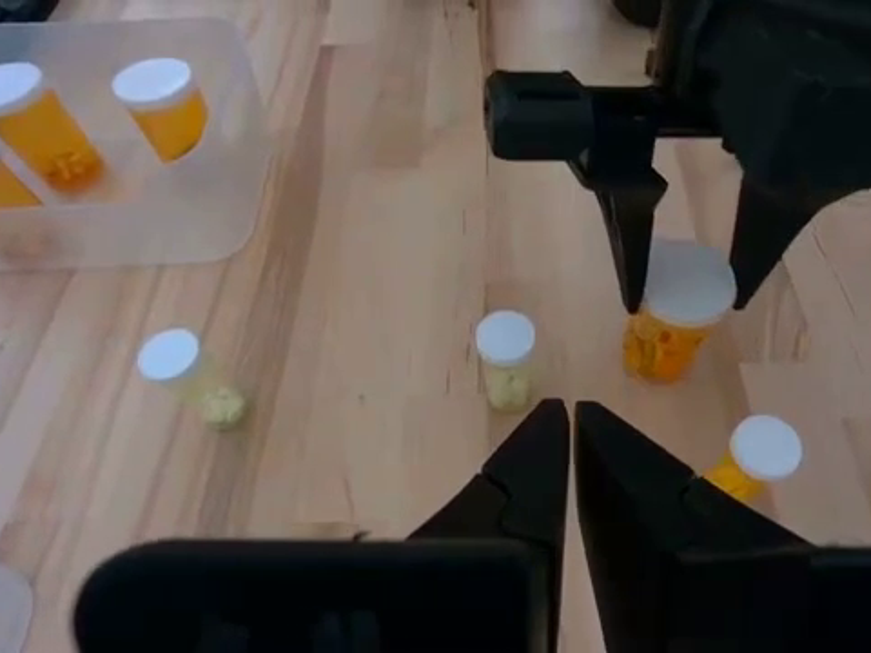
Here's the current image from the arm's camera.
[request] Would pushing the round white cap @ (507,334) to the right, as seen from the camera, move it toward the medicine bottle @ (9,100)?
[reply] No.
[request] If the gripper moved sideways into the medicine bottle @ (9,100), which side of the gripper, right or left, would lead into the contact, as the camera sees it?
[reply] Left.
